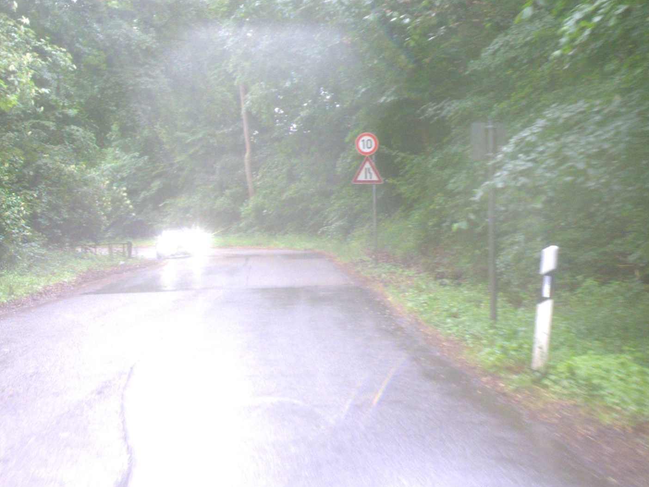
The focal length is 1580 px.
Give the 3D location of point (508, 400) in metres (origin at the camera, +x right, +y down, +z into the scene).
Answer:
(1.50, 1.28, 12.95)

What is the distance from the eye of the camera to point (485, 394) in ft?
42.8

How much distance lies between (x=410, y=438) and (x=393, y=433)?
387 mm

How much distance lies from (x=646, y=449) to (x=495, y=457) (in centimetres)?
111

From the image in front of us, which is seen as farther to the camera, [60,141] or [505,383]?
[60,141]

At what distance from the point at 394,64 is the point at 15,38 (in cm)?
1443

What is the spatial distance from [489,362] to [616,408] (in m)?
4.12

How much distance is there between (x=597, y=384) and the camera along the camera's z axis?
12.7m

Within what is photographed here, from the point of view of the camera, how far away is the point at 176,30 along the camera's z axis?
224 ft

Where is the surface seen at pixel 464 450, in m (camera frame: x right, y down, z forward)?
(0.89, 1.31, 10.09)

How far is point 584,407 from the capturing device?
479 inches

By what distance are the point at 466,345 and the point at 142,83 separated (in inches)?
1857

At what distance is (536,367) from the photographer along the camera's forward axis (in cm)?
1479

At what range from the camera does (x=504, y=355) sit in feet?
49.9

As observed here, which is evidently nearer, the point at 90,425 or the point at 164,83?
the point at 90,425

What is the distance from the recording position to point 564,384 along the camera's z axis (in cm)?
1300

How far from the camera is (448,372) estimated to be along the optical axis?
15.1m

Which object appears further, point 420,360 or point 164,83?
point 164,83

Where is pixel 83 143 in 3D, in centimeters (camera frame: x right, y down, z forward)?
(-1011, -417, 6669)

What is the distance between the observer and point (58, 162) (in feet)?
178

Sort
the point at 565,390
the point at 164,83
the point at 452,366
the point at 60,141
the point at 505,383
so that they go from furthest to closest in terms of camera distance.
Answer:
the point at 164,83, the point at 60,141, the point at 452,366, the point at 505,383, the point at 565,390

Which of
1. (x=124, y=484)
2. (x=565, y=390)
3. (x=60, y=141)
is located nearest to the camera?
(x=124, y=484)

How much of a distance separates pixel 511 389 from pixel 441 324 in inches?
294
